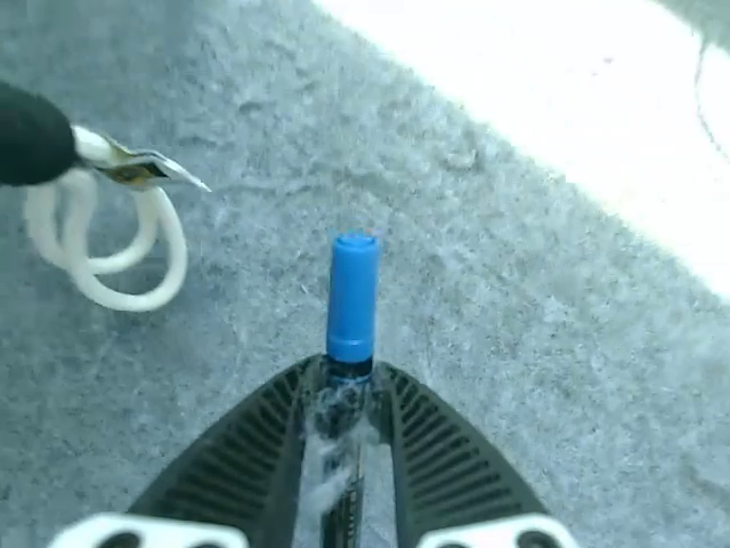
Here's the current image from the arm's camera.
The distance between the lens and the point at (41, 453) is twenty centimetres.
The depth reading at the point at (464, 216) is nineteen centimetres.
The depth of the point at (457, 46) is nineteen centimetres.
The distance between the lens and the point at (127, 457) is twenty centimetres.
